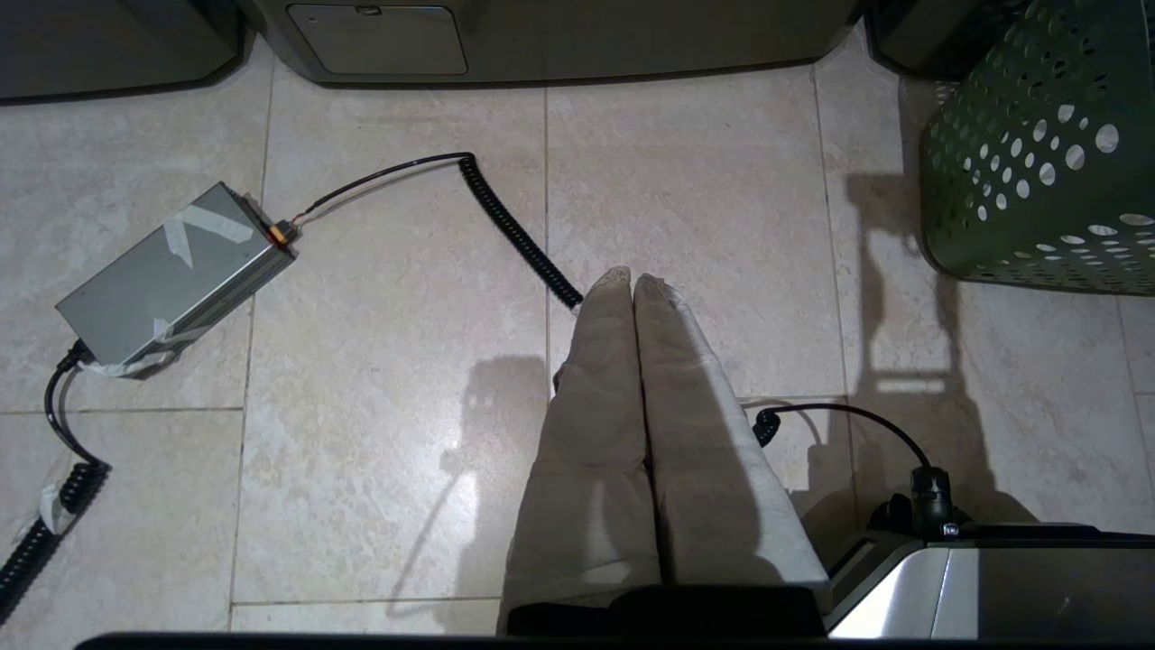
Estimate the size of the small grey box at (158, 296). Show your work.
Actual size ≈ 21.7 cm
Edges: (89, 349), (261, 219)
Size in pixels = √((261 - 89)² + (349 - 219)²) = 216 px
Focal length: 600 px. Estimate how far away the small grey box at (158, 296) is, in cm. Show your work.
Distance from the camera = focal length × actual size / size in pixels = 600 × 21.7 / 216 = 60.3 cm
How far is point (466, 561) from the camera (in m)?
0.62
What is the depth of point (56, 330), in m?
0.66
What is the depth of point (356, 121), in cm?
70.5
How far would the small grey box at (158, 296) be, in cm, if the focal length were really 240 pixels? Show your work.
Distance from the camera = focal length × actual size / size in pixels = 240 × 21.7 / 216 = 24.1 cm
